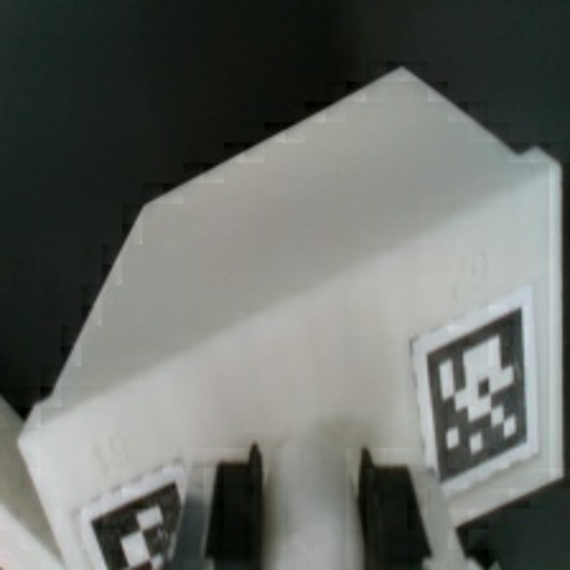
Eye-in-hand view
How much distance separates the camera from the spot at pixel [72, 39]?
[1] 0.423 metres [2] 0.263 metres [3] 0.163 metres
3
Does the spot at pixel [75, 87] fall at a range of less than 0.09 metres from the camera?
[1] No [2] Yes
1
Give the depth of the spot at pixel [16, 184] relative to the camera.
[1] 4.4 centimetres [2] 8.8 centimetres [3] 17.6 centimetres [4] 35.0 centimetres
3
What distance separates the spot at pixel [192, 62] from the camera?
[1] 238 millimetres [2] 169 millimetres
2
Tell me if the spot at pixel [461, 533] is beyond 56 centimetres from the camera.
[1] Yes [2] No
2
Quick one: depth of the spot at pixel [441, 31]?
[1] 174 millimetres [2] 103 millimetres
1
